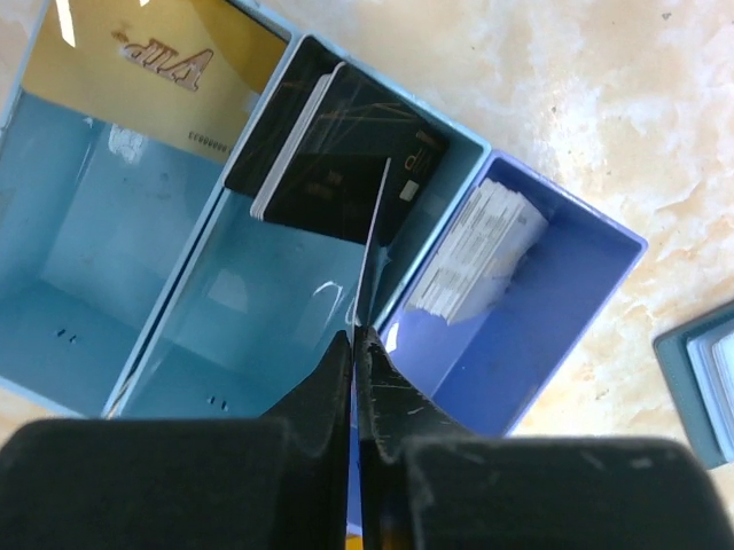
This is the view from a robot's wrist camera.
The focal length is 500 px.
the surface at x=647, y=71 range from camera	24 cm
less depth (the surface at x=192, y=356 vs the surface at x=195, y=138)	the surface at x=195, y=138
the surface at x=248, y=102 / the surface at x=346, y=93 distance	5 cm
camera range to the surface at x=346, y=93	16 cm
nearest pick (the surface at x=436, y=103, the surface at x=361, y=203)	the surface at x=361, y=203
